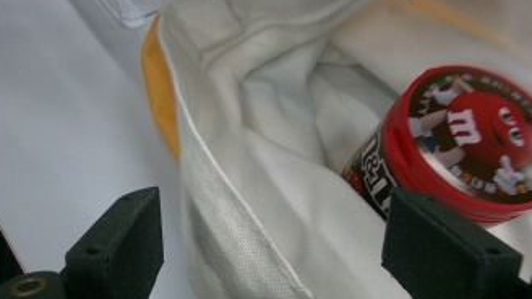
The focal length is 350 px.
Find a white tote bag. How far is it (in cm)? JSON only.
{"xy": [294, 62], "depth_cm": 18.6}
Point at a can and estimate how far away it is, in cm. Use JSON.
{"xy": [466, 145], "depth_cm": 12.5}
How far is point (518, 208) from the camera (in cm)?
11.9
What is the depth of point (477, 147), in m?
0.12
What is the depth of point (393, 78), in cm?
19.5
